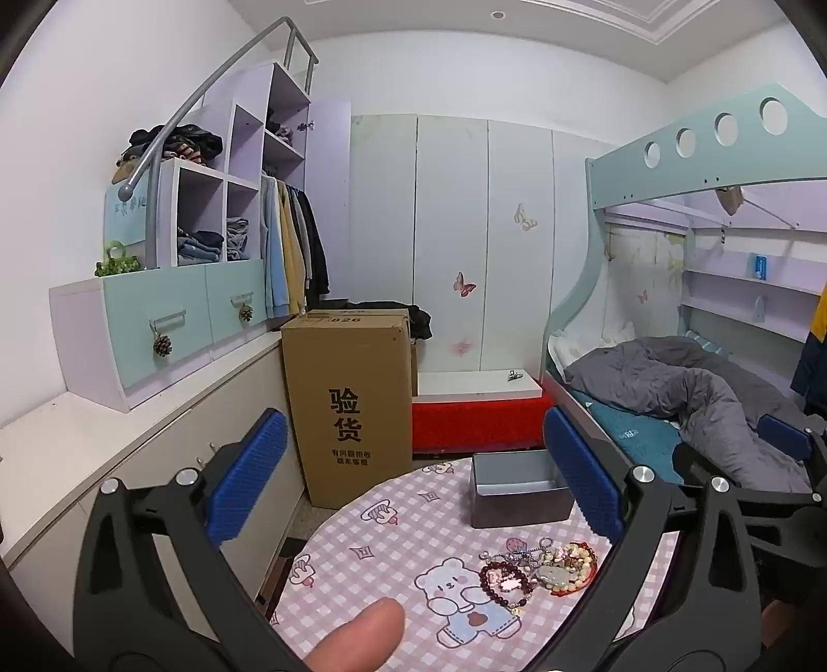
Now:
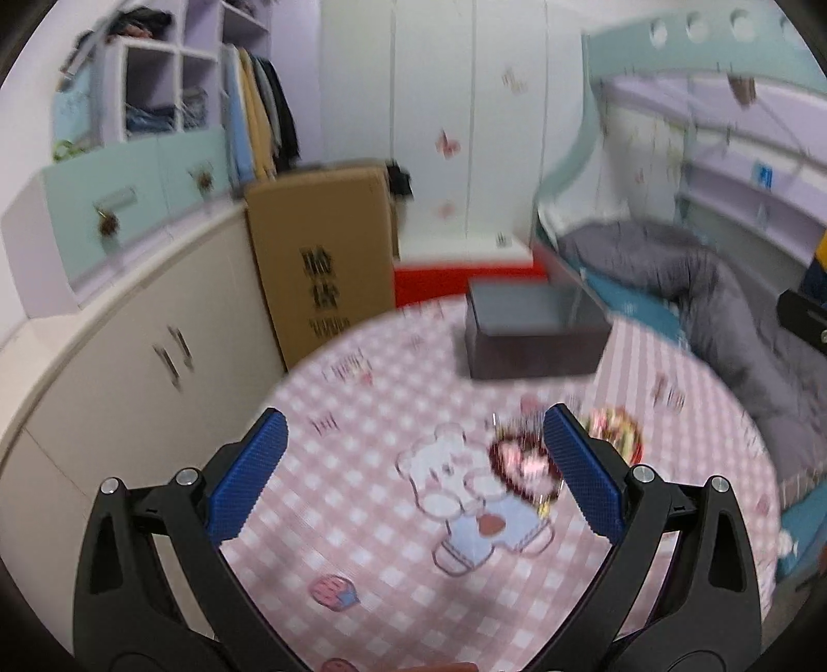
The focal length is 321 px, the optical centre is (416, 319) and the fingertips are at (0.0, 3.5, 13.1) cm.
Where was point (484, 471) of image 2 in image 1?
[475, 587]
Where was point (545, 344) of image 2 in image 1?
[530, 499]
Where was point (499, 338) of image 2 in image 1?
[493, 497]
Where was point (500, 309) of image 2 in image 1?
[496, 473]
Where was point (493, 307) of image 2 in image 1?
[490, 472]
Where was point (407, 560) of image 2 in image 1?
[419, 638]
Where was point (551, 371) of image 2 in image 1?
[533, 519]
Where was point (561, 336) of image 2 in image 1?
[544, 493]
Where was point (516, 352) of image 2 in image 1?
[506, 506]
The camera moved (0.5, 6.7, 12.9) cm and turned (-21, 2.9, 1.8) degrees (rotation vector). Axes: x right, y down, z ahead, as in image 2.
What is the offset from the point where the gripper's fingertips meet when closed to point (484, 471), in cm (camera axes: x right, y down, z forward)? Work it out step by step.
In image 1: (475, 587)
Lens distortion: too large to triangulate
Depth by eye: about 23.3 cm
Right of the camera: about 5.5 cm
Down from the camera: about 12.2 cm
From the fingertips = (right, down, depth) - fingertips = (5.5, 12.2, 23.3) - (0.0, 3.5, 13.1) = (5.5, 8.7, 10.2) cm
If I closed now, would that point be between the fingertips? no
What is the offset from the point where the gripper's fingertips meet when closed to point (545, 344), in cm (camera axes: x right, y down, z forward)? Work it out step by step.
In image 1: (530, 499)
Lens distortion: too large to triangulate
Depth by eye: about 28.5 cm
Right of the camera: about 12.2 cm
Down from the camera: about 2.4 cm
From the fingertips = (right, down, depth) - fingertips = (12.2, 2.4, 28.5) - (0.0, 3.5, 13.1) = (12.2, -1.1, 15.4) cm
If I closed now, would that point be between the fingertips? no
